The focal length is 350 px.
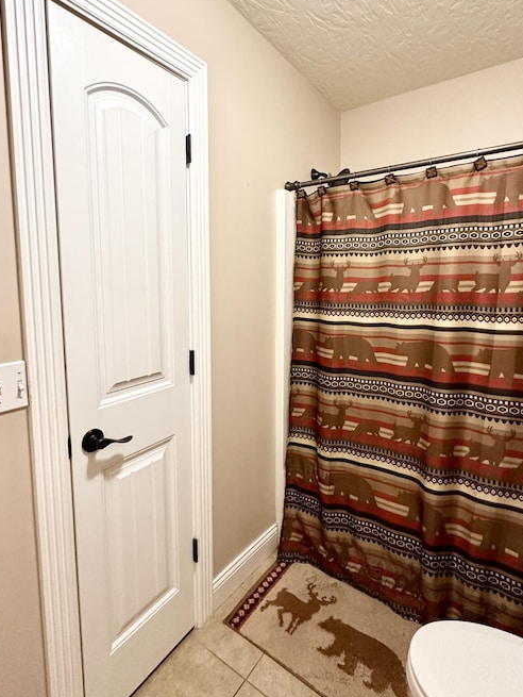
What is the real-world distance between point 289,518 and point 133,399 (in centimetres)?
118

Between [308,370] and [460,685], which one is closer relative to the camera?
[460,685]

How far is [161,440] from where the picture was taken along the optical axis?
1.23 metres

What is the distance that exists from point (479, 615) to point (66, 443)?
1.66 meters

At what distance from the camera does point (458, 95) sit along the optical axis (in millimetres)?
1766

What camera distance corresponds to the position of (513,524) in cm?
139

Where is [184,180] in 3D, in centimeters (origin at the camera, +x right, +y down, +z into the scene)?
(-27, -60, 117)

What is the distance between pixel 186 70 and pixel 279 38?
24.0 inches

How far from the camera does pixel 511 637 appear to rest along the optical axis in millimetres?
1092

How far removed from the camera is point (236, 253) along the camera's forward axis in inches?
56.7

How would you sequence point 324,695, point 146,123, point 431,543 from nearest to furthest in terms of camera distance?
1. point 146,123
2. point 324,695
3. point 431,543

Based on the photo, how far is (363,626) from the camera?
1562 millimetres

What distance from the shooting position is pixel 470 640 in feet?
3.51

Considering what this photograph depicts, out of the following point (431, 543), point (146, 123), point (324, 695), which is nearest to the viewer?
point (146, 123)

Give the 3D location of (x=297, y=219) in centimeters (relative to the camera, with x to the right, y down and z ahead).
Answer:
(17, -65, 171)

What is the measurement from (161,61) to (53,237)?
69 centimetres

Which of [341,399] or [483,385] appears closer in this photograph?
[483,385]

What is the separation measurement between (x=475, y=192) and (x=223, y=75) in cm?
105

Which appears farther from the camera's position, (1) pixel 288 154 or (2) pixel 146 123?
(1) pixel 288 154

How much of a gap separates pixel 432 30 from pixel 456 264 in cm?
101

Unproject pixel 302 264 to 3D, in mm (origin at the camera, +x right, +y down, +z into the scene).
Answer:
(196, -425, 1714)

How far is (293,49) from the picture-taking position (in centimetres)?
148

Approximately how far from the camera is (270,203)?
62.5 inches
